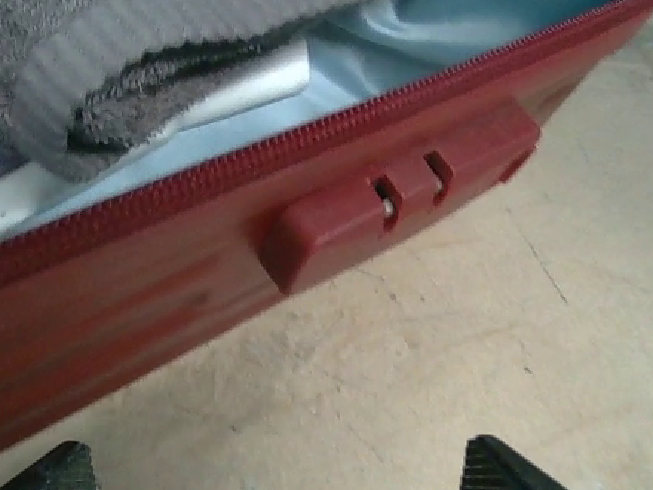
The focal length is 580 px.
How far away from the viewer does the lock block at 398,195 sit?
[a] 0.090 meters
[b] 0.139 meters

b

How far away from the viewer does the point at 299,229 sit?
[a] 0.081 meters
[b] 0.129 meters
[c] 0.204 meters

b

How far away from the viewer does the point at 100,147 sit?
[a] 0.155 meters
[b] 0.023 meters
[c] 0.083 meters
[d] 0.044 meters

a

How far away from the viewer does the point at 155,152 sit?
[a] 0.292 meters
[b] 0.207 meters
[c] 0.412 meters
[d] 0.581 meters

b

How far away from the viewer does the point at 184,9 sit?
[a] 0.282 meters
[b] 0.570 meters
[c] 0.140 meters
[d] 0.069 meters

c

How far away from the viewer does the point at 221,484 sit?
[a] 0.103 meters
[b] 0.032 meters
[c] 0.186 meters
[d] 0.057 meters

c

